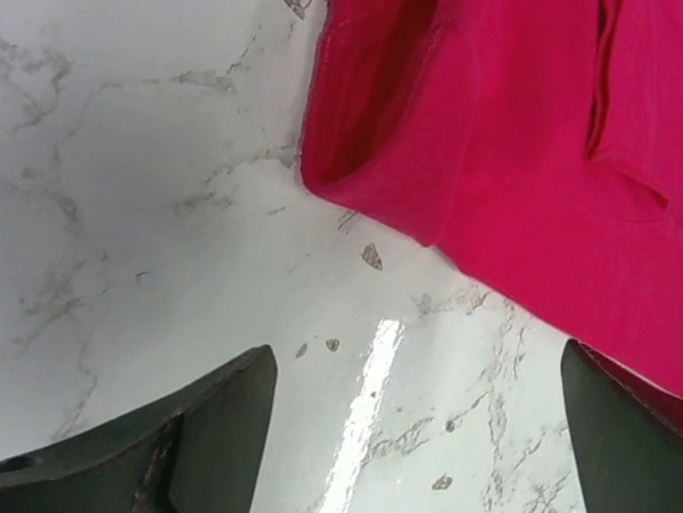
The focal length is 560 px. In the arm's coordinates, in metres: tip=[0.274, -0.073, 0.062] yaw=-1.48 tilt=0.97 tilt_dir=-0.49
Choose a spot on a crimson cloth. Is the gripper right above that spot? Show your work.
Crimson cloth: at (622, 129)
Spot straight below the gripper: (319, 331)
Offset right in the picture ≈ 0.154 m
Offset up in the picture ≈ 0.079 m
Picture right, in the arm's axes = (cos(yaw), sin(yaw)) = (cos(-1.48), sin(-1.48)) = (0.091, -0.996)
Picture up, in the arm's axes = (-sin(yaw), cos(yaw)) = (0.996, 0.091)
Move = offset right × picture right + offset up × picture up = 0.154 × (0.091, -0.996) + 0.079 × (0.996, 0.091) = (0.093, -0.146) m
Goal = tip + move = (0.274, -0.073) + (0.093, -0.146) = (0.367, -0.219) m
Length of the move = √(0.093² + (-0.146)²) = 0.173 m
Lined up (within 0.02 m)? 0.173 ≥ 0.02, so no
